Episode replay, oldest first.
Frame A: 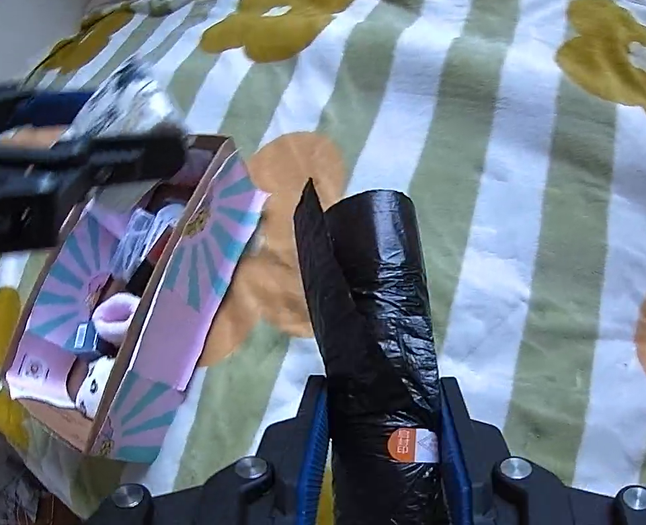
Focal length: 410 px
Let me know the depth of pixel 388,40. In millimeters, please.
Its depth is about 479 mm.

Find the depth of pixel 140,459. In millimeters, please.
I'd say 339 mm.

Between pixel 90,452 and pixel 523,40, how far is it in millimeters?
I get 661 mm.

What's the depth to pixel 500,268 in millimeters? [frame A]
About 363 mm from the camera.

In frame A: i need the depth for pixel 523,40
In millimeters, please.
About 445 mm from the camera.

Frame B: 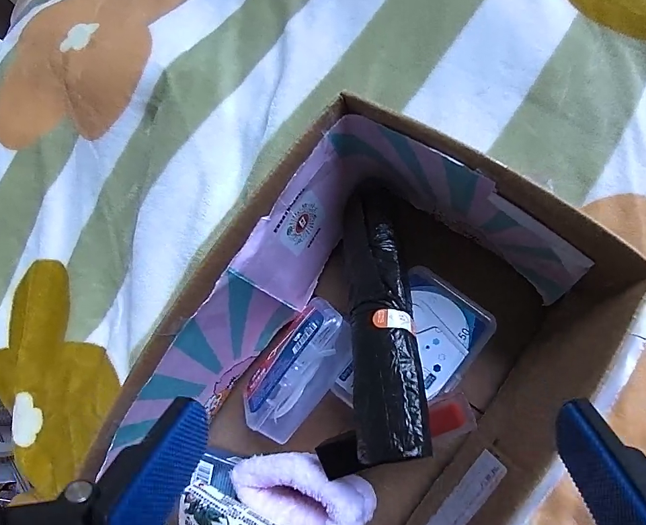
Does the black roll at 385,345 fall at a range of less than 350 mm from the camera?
yes

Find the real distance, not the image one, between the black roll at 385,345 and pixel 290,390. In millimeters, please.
Approximately 59 mm.

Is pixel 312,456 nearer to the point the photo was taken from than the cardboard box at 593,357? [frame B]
no

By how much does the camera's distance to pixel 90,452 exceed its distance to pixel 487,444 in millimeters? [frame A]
Close to 191 mm.

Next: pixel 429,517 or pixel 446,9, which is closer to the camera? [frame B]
Pixel 429,517 is nearer the lens.

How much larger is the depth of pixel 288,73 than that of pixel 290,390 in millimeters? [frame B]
Pixel 288,73 is farther by 100 mm.

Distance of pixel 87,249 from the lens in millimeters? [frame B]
Pixel 87,249 sits about 341 mm away.

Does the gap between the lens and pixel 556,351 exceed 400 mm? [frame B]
no

